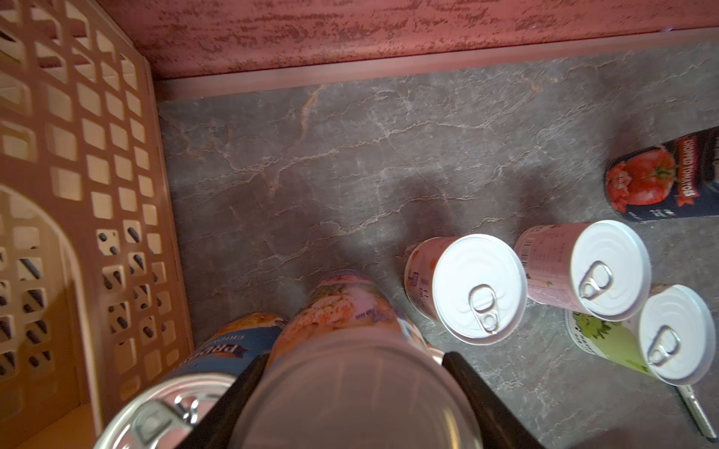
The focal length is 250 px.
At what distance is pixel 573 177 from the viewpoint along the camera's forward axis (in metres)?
0.276

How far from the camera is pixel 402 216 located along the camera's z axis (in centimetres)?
24.5

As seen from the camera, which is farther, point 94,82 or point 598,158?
point 598,158

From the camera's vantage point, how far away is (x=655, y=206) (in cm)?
24.4

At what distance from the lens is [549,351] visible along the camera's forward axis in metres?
0.254

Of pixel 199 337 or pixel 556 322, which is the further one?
pixel 556 322

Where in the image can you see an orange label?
(350,310)

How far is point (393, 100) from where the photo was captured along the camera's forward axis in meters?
0.255

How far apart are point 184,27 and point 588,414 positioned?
0.499 m

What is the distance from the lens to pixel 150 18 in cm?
18.9

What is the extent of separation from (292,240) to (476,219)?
0.600 ft

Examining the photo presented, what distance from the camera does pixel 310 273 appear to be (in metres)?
0.229

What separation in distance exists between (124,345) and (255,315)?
0.081 meters

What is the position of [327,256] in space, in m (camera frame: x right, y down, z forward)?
(-0.027, 0.029, 0.232)

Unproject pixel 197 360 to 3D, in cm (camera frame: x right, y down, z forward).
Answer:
(-7.9, 6.5, 12.5)

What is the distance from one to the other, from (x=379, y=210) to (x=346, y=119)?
8.9 cm

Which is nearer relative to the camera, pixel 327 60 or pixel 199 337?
pixel 199 337

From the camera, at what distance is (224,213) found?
0.733 ft
